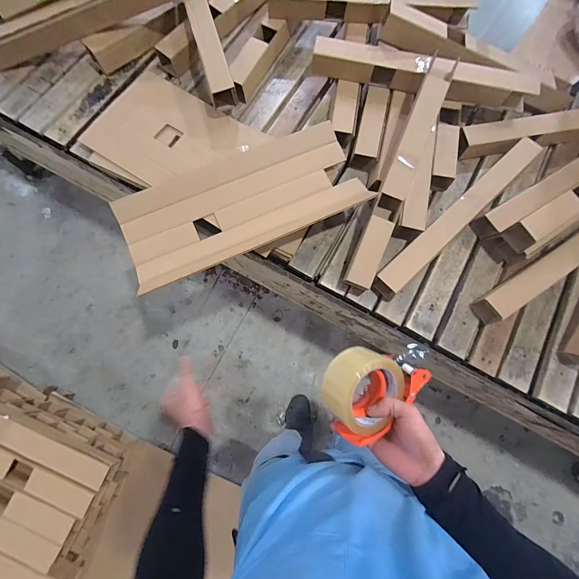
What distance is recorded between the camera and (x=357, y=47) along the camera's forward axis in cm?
90.4

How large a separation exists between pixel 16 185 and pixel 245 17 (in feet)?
4.220

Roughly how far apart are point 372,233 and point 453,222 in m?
0.302

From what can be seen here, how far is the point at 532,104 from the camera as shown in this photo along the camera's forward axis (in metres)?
1.050

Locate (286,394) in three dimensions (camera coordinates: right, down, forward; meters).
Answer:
(-0.013, 0.470, 1.350)

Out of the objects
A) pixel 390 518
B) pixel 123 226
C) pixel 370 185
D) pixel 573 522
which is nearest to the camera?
pixel 390 518

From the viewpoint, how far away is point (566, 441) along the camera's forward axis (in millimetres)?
1025

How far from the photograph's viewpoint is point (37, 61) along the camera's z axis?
972 millimetres

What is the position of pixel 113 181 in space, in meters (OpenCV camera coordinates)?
(-0.569, -0.349, 0.975)

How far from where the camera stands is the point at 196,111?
0.951m

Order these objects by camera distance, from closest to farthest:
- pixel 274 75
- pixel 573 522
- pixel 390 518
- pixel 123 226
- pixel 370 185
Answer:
pixel 390 518 → pixel 123 226 → pixel 370 185 → pixel 274 75 → pixel 573 522

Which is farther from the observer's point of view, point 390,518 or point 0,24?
point 0,24

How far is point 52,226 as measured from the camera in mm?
1422

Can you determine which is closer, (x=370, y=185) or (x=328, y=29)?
(x=370, y=185)

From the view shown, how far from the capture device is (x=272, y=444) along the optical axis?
2.387 ft

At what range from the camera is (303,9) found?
3.211ft

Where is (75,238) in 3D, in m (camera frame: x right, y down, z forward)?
(-1.008, -0.240, 1.418)

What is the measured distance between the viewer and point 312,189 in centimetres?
90.3

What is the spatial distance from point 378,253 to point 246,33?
2.933 feet

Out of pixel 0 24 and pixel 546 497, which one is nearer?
pixel 0 24

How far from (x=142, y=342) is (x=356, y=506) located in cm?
129.2

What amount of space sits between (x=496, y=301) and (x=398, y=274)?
10.56 inches

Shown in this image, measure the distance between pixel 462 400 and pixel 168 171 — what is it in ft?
4.839
